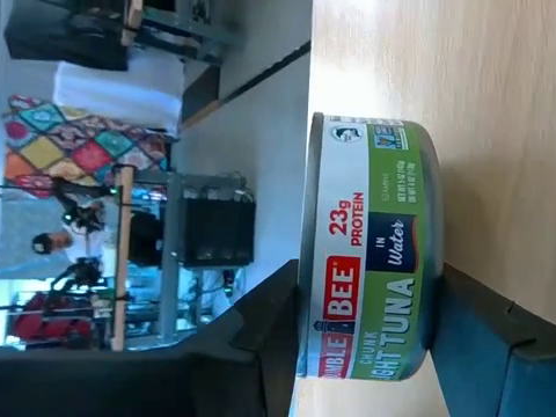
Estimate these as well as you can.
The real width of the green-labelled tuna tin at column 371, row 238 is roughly 3 centimeters.
